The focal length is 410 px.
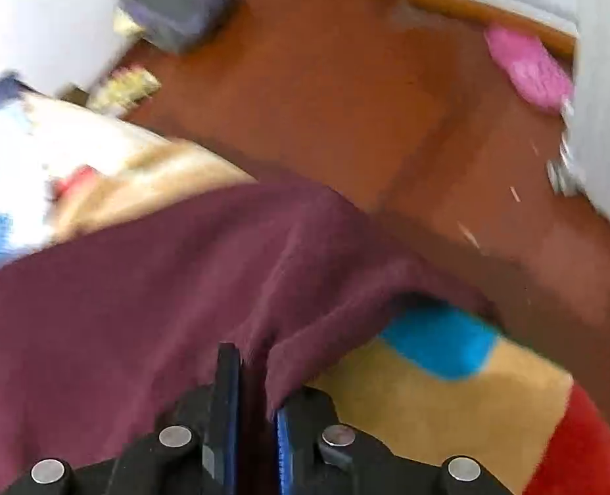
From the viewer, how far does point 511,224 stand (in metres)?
0.650

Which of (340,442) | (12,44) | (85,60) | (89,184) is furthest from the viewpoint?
(85,60)

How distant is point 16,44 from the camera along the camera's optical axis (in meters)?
1.027

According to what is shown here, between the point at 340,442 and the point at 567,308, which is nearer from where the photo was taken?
the point at 340,442

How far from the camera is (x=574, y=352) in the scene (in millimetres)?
540

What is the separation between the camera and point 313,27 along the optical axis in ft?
3.374

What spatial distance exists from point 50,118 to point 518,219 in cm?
80.4

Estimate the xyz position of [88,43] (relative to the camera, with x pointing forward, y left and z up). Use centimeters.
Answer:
(123.0, 78.5, 78.8)

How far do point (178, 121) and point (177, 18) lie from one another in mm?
386

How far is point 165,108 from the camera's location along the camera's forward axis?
1.175 m

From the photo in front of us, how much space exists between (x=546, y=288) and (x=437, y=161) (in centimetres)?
31.4

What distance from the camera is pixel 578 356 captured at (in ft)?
1.753

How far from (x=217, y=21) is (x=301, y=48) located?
0.395 metres

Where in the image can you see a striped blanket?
(490, 415)

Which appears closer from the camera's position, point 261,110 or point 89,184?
point 89,184

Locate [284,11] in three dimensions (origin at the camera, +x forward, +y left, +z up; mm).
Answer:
(1115, 41, 737)

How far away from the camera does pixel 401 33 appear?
890 mm

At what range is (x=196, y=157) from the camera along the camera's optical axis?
34.2 cm
